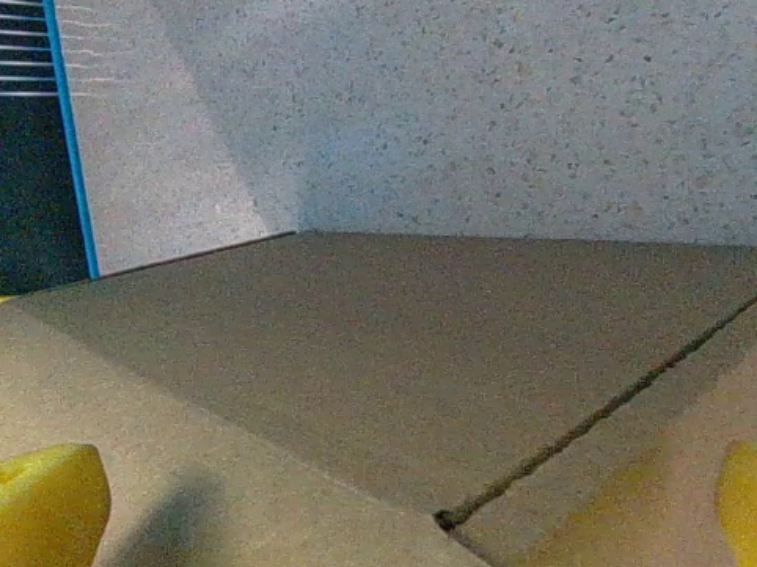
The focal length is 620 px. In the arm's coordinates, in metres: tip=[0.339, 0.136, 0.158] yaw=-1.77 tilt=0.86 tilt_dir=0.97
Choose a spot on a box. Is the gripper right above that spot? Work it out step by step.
Box: at (341, 423)
Where the gripper would land: (410, 473)
Gap right in the image ~ -0.020 m
Gap up in the image ~ 0.001 m
Image right, in the arm's axes = (cos(yaw), sin(yaw)) = (cos(-1.77), sin(-1.77)) = (-0.198, -0.980)
Image up, in the arm's axes = (-sin(yaw), cos(yaw)) = (0.980, -0.198)
Move = gap right * image right + gap up * image up = -0.020 * (-0.198, -0.980) + 0.001 * (0.980, -0.198) = (0.005, 0.019) m
Goal = tip + move = (0.339, 0.136) + (0.005, 0.019) = (0.344, 0.155) m
Distance to move = sqrt(0.005**2 + 0.019**2) = 0.01965 m
Lined up (within 0.02 m)? 0.01965 < 0.02, so yes
